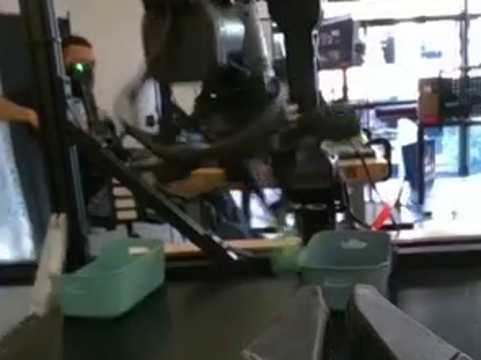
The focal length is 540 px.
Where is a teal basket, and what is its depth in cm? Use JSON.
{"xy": [108, 285], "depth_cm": 62.7}
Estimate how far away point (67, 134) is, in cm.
71.5
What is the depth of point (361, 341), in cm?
9.0
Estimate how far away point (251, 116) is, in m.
0.431
